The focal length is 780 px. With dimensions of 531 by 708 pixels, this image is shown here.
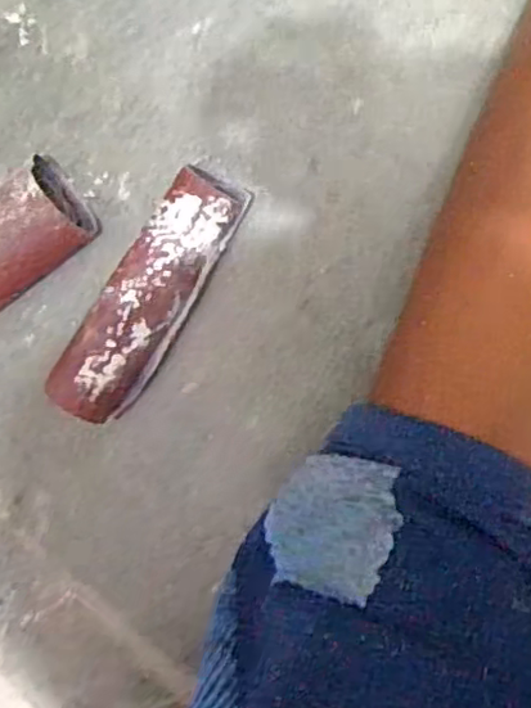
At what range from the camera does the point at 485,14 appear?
10.51 inches

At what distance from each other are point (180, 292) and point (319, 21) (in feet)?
0.370

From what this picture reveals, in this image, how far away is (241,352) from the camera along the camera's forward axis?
30.5cm

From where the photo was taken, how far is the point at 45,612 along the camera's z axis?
0.342 m

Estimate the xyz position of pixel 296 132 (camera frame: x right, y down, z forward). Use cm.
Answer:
(1.2, -8.3, 28.5)

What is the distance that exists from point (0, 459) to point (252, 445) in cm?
10.0

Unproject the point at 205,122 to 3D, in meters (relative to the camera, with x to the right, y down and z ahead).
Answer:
(-0.022, -0.087, 0.287)

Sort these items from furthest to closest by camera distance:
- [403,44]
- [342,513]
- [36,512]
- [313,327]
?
[36,512] > [313,327] > [403,44] > [342,513]

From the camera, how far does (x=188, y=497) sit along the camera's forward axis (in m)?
0.322

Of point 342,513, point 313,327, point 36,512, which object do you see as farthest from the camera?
point 36,512

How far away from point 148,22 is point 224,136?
0.167 ft

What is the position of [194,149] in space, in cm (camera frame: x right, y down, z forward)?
(-2.6, -7.7, 28.9)

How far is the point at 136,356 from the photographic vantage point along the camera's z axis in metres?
0.298

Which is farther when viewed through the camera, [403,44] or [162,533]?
[162,533]

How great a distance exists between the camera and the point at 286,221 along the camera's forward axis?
0.292m

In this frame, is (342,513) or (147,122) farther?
(147,122)

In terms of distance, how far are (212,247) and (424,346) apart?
8.9 cm

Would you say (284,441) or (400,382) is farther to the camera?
(284,441)

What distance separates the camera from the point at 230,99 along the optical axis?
0.936ft

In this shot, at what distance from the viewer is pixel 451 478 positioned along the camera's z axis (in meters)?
0.228

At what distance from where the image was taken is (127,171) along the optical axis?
0.296 m

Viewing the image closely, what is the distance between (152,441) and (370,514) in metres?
0.116

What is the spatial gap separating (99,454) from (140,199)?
10.0 centimetres
